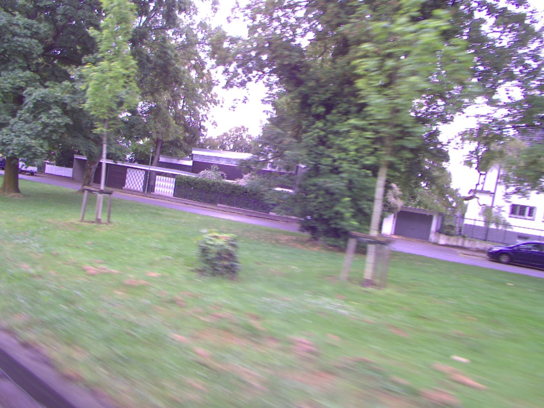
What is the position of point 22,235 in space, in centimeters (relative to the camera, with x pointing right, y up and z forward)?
(-542, -66, 724)

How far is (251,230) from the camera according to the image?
15345mm

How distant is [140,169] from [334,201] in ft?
137

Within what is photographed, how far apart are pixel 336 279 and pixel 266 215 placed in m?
24.1

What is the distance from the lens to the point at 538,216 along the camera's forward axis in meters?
27.3

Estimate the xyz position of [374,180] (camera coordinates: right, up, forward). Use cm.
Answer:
(370, 81, 1218)

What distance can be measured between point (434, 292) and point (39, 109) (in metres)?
14.2

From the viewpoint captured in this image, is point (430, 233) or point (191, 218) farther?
point (430, 233)

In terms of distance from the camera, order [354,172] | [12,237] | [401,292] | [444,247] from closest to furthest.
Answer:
[401,292] → [12,237] → [354,172] → [444,247]

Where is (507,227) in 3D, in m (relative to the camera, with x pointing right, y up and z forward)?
(16.27, -1.58, 23.29)

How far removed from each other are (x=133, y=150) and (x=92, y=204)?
34.1 meters

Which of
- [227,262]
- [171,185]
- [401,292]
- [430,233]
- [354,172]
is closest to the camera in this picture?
[227,262]

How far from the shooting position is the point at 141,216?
1485 centimetres

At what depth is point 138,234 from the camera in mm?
9820

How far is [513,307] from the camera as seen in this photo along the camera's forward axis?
6.32 metres

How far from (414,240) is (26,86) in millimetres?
25537

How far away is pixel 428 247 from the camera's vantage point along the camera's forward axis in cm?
2269

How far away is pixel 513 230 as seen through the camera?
2485 centimetres

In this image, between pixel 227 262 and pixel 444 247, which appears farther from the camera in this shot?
pixel 444 247

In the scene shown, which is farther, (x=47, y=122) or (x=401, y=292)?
(x=47, y=122)

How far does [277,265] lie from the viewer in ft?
26.2

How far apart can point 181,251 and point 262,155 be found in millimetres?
6687

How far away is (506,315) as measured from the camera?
558cm
